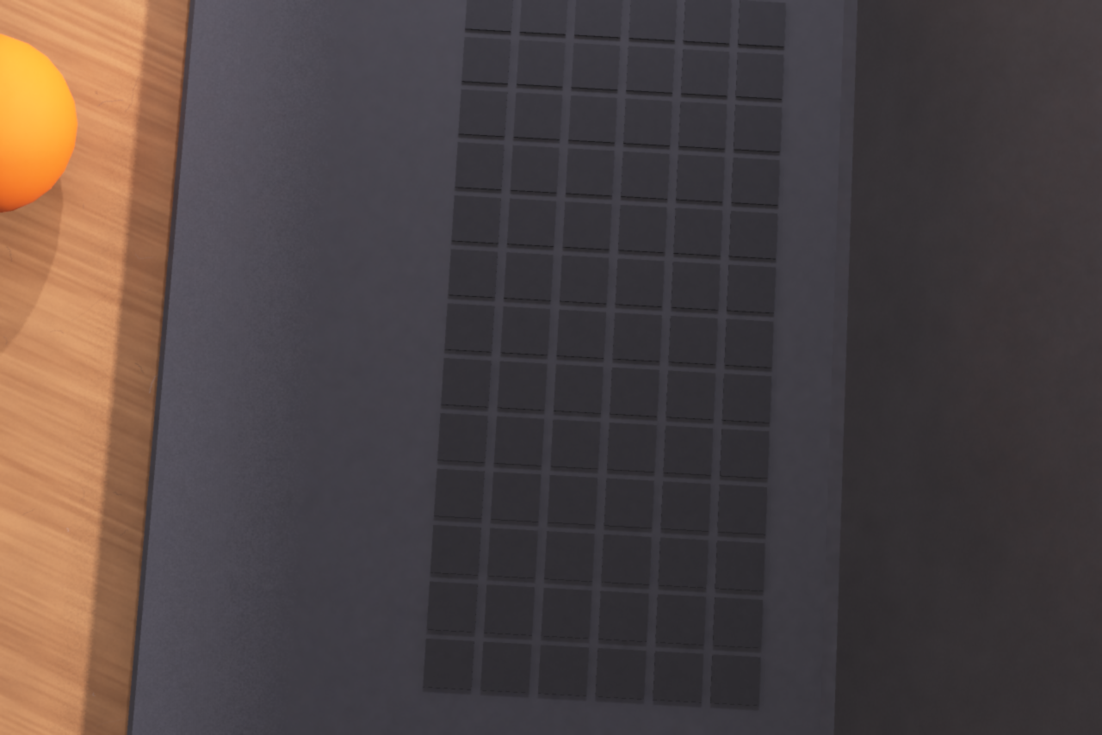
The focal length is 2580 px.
- Say the depth of the laptop at pixel (629, 371).
1) 40.2 centimetres 2) 411.4 centimetres 3) 87.2 centimetres 4) 189.4 centimetres
- 3) 87.2 centimetres
- Say the depth of pixel (287, 212).
1) 162.1 centimetres 2) 88.3 centimetres
- 2) 88.3 centimetres
- Say the depth of pixel (805, 475).
1) 86.7 centimetres 2) 9.2 centimetres 3) 19.4 centimetres 4) 41.0 centimetres
- 1) 86.7 centimetres
- Say the depth of pixel (832, 657).
1) 84.9 centimetres 2) 21.0 centimetres 3) 10.4 centimetres 4) 42.2 centimetres
- 1) 84.9 centimetres
- Say the depth of pixel (578, 731).
1) 84.9 centimetres 2) 152.0 centimetres 3) 272.0 centimetres
- 1) 84.9 centimetres
- Say the depth of pixel (937, 676).
1) 124.5 centimetres 2) 79.3 centimetres 3) 50.6 centimetres
- 2) 79.3 centimetres
- How far is pixel (516, 301) from where the picture was taken?
1) 27.8 centimetres 2) 49.4 centimetres 3) 87.7 centimetres 4) 15.6 centimetres
- 3) 87.7 centimetres
